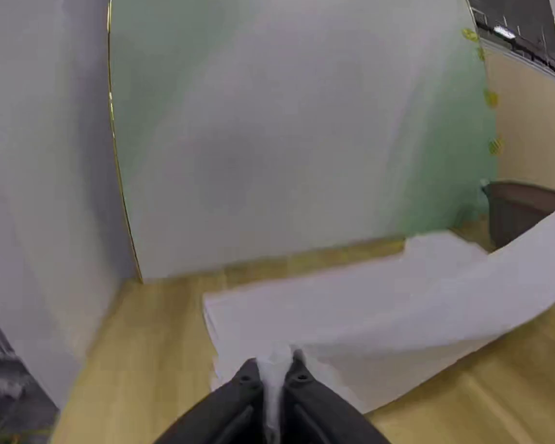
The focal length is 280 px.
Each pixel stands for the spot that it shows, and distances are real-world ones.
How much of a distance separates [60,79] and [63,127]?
0.096 metres

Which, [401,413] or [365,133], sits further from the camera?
[365,133]

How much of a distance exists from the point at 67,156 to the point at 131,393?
419mm

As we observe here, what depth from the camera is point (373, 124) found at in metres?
0.649

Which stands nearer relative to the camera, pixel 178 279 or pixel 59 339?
pixel 59 339

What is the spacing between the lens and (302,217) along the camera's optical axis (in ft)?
2.124

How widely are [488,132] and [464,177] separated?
21.9 centimetres

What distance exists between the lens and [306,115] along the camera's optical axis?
60.8cm

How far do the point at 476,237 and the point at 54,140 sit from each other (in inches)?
40.17

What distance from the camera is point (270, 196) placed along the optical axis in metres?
0.620

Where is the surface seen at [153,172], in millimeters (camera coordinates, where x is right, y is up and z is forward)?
(-263, 110, 549)

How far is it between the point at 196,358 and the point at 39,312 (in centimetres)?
26.0

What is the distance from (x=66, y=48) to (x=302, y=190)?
0.609 m

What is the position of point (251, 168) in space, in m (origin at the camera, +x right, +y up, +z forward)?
(-0.057, 0.117, 0.599)

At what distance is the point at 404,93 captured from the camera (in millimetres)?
656

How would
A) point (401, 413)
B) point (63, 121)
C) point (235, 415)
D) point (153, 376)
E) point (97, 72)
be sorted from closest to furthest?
point (235, 415) → point (401, 413) → point (153, 376) → point (63, 121) → point (97, 72)

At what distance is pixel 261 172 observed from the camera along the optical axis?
0.606 m

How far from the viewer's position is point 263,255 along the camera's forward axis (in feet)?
2.107

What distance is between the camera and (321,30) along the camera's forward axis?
1.902 ft

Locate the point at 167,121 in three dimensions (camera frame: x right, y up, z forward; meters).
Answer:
(-0.231, 0.218, 0.538)

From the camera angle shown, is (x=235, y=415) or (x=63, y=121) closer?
(x=235, y=415)

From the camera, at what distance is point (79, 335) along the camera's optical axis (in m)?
0.350

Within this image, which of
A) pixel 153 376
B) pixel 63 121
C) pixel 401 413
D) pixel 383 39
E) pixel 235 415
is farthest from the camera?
pixel 383 39
